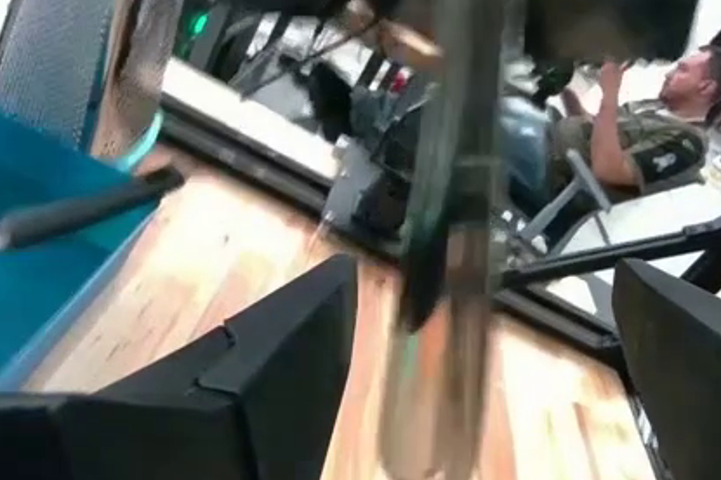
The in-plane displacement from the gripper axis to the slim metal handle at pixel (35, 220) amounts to 0.26m left and 0.08m down.
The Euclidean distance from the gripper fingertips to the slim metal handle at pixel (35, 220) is 0.35m.
